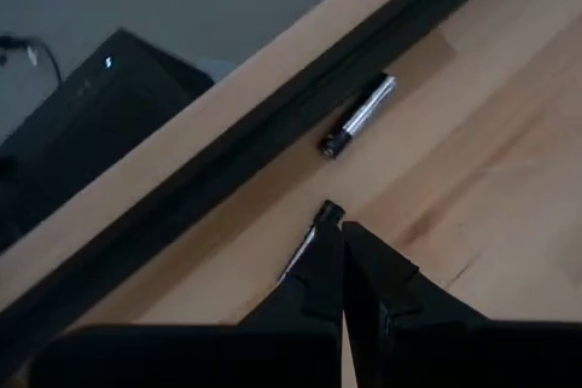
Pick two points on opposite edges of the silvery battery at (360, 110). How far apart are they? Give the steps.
True size ≈ 4.4 cm
Endpoints: (325, 154), (389, 75)
Size in the image = √((389 − 325)² + (154 − 75)²) = 102 px
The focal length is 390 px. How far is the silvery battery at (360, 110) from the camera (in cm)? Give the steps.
Depth = focal length × true size ÷ size in the image = 390 × 4.4 ÷ 102 = 16.8 cm
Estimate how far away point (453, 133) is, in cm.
17.8
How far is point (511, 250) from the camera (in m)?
0.177
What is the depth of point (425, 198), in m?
0.176
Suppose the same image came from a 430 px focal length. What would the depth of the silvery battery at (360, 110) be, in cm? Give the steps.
Depth = focal length × true size ÷ size in the image = 430 × 4.4 ÷ 102 = 18.5 cm
